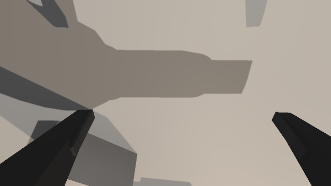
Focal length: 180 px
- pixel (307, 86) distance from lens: 0.123 m
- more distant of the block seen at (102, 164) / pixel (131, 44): the block seen at (102, 164)
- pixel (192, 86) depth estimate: 0.123 m
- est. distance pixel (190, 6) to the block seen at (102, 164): 0.129 m
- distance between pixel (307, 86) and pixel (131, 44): 0.123 m
